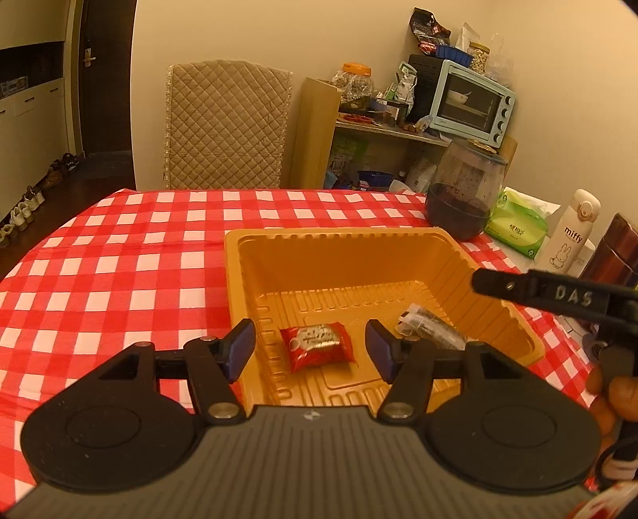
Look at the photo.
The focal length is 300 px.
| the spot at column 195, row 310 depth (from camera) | 279 millimeters. |
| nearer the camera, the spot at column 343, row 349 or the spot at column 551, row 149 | The spot at column 343, row 349. |
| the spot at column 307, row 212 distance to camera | 467 millimeters. |
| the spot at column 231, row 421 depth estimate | 56 millimeters. |
